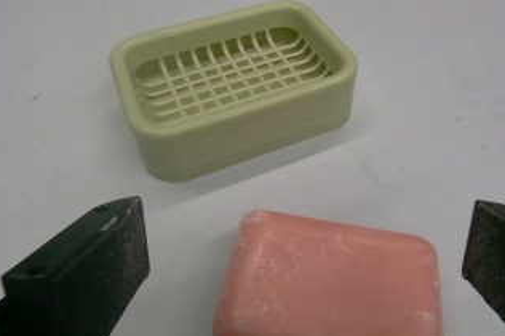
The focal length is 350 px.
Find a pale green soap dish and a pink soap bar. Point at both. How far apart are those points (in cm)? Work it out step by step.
Pale green soap dish: pixel (235, 80), depth ≈ 19.7 cm
Pink soap bar: pixel (330, 308), depth ≈ 11.5 cm
Offset in the image plane ≈ 10.9 cm
Depth offset = 19.7 − 11.5 = 8.2 cm
Distance = √(offset in the image plane² + depth offset²) = √(10.9² + 8.2²) = 13.6 cm
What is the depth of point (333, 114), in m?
0.188
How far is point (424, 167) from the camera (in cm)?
18.4
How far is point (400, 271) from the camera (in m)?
0.121
